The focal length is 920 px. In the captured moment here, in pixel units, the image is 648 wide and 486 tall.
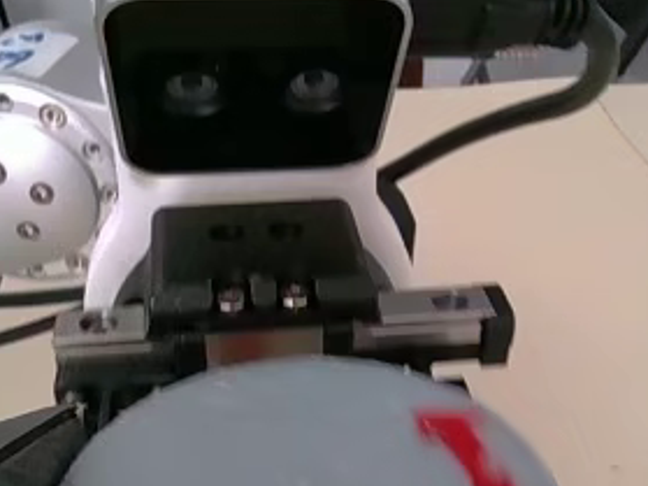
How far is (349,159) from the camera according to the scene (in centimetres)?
15.9

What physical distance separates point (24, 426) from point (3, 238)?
166mm

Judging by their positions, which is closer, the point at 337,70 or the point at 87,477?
the point at 87,477

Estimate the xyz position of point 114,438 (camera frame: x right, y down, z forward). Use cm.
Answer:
(-2.1, 2.0, 9.2)

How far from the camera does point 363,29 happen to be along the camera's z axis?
0.428 ft

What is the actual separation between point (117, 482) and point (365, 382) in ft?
0.092

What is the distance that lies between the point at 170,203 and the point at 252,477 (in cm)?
8.6

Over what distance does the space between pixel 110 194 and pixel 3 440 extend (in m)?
0.165

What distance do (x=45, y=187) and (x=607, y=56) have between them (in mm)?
139

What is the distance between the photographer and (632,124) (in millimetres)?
658

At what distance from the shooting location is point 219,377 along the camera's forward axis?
0.329ft

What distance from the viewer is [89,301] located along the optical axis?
0.177m

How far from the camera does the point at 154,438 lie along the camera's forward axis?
92 mm

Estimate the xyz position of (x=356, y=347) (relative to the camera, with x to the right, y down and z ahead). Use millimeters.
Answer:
(5, 17, 148)

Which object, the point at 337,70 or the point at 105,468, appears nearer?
the point at 105,468

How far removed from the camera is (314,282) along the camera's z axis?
149 millimetres

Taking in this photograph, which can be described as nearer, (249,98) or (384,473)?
(384,473)

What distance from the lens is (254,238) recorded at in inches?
6.18

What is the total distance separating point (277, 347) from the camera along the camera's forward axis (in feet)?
0.474

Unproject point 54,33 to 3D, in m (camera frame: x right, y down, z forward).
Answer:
(-0.072, -0.055, 0.255)
